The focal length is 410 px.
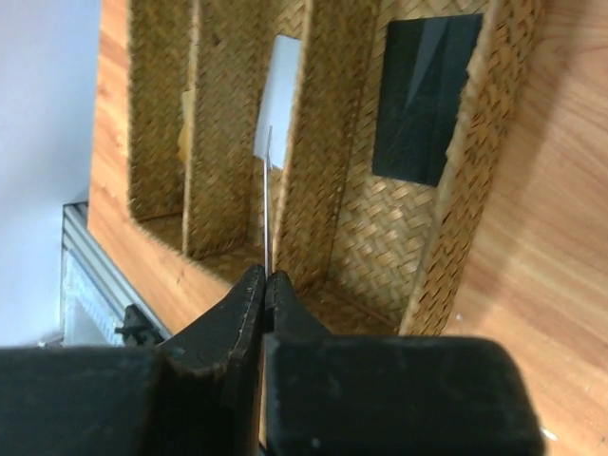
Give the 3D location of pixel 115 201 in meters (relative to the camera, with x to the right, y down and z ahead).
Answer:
(-0.230, -0.032, 0.484)

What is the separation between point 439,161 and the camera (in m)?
0.222

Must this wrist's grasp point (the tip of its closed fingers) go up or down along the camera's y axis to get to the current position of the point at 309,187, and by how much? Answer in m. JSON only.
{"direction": "up", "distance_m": 0.040}

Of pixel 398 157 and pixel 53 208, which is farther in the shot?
pixel 53 208

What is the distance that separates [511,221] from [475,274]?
1.35 inches

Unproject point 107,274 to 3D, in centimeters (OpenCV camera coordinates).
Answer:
(-26.6, 6.2, 53.9)

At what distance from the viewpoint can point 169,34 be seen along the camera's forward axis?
1.019 ft

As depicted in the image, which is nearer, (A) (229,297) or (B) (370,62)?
(A) (229,297)

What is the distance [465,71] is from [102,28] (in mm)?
398

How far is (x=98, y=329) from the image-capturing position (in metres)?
0.598

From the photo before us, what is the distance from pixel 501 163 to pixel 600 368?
4.18 inches

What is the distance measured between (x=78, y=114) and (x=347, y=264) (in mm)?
444

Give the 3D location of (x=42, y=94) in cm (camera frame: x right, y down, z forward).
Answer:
(-31.8, -16.2, 47.6)

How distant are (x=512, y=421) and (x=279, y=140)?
0.269m

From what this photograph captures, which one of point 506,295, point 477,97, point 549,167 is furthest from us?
point 506,295

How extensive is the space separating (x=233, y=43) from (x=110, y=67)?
0.803 ft

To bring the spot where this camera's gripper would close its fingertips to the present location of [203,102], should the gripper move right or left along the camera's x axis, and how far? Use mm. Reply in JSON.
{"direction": "left", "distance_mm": 51}

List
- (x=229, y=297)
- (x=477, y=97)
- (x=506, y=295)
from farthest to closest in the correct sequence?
(x=506, y=295), (x=477, y=97), (x=229, y=297)

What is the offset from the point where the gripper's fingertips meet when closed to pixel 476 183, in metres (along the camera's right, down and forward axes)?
(0.090, -0.037, 0.037)

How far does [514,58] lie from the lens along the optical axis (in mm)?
166

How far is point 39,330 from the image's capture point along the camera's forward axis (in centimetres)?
68.5

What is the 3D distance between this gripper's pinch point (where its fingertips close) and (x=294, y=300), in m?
0.043

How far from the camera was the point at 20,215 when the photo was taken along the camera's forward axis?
0.549m

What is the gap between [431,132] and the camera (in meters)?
0.223

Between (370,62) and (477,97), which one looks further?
(370,62)

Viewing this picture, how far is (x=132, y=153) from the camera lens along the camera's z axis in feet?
1.040

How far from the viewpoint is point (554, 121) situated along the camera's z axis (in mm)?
189
